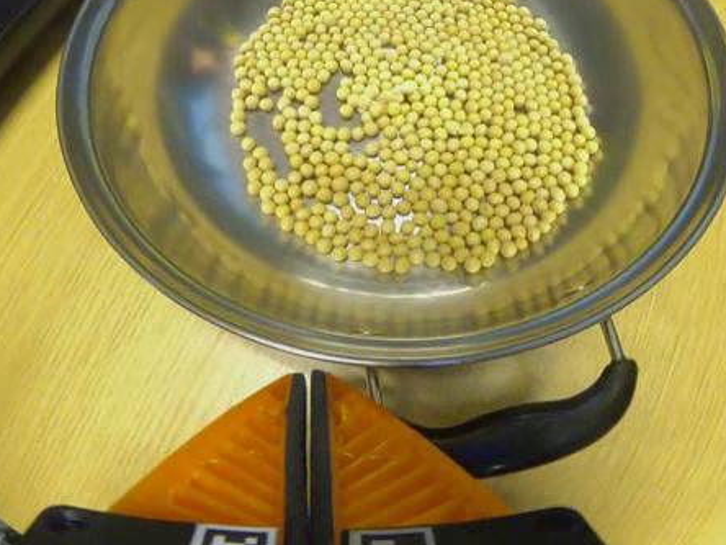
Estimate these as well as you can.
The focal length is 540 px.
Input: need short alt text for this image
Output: Gripper facing a metal pan of soybeans
Input: The steel pot @ (179,103) is less than 0.28 m from camera, true? Answer in JSON.
Output: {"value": true}
Input: How far does the steel pot @ (179,103) sit from the spot at (71,511) in m? Round it. Answer in JSON.
Output: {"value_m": 0.19}
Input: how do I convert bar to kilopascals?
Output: Multiply the value in bar by 100 to get kilopascals.
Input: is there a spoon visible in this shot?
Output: No
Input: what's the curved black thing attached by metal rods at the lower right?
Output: A handle
